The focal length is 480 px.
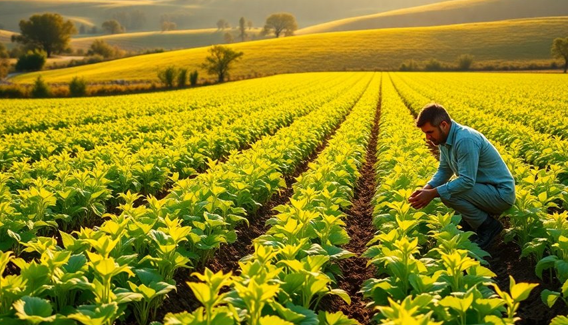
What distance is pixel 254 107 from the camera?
2590 centimetres

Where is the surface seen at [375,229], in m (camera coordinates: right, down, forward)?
(1.65, 1.21, 8.70)

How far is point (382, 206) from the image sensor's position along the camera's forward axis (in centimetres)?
767

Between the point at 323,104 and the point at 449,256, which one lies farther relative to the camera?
the point at 323,104

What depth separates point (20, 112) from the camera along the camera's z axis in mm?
26709

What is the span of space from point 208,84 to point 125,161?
2041 inches

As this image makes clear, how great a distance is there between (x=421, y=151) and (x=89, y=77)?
68294 millimetres

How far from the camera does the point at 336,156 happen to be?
10.7 m

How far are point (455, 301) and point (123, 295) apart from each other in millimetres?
2781

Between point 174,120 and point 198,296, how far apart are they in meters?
17.8

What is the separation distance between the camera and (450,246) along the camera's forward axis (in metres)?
5.18

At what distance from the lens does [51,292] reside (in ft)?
14.8

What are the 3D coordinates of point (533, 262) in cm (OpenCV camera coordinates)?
(346, 138, 666)

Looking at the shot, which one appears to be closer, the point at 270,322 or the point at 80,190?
the point at 270,322

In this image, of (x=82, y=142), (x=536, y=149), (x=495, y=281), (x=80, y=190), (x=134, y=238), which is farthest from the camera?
(x=82, y=142)

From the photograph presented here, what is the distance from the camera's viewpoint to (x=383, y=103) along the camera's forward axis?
1076 inches

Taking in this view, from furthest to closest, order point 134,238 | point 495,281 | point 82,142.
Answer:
point 82,142, point 495,281, point 134,238

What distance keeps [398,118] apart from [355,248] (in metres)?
11.7

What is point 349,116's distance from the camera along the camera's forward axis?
21.4 meters

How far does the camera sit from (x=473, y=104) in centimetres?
2647

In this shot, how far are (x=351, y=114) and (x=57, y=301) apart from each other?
1852cm

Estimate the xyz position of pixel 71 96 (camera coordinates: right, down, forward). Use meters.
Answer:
(-20.88, -6.45, 47.46)

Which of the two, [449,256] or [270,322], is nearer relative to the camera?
[270,322]
